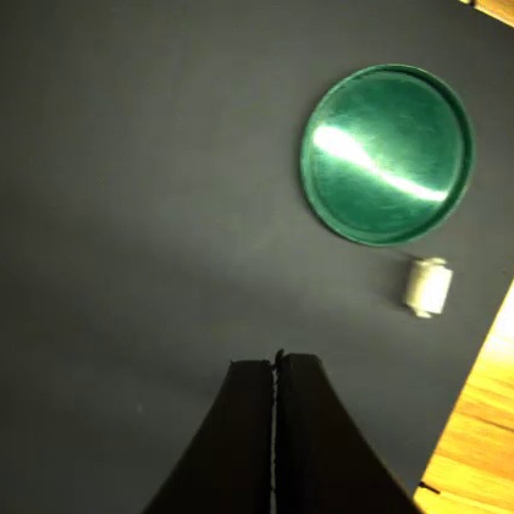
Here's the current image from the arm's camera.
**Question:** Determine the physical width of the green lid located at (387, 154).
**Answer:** 7.6 cm.

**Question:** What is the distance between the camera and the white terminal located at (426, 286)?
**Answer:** 32.6 cm.

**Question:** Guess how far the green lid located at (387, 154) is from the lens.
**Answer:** 32.4 cm.

